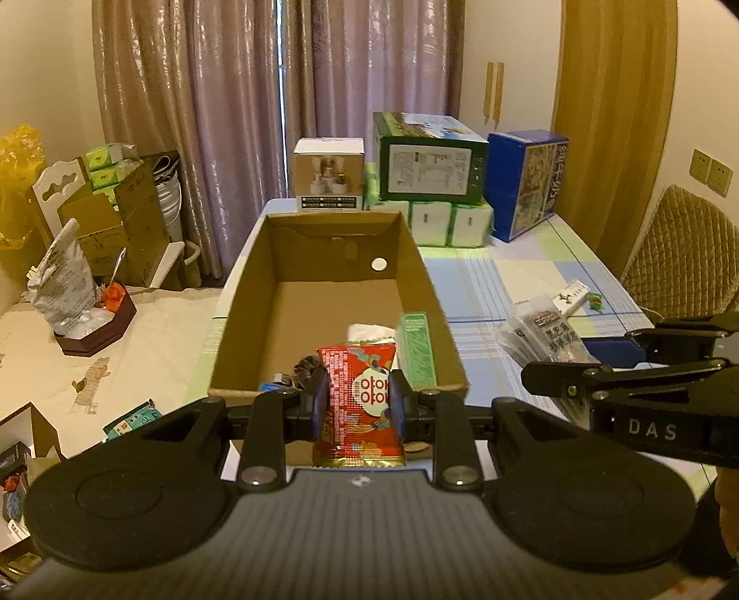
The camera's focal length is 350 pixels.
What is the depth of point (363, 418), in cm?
14.4
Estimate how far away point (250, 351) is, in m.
0.396
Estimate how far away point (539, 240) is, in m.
0.731
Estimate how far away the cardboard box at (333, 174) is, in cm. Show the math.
True size ≈ 13.7 cm
Edge pixels: (292, 174), (363, 174)
Apparent size = 363 - 292 = 71 px
Depth = focal length · true size / apparent size = 350 · 13.7 / 71 = 67.5 cm
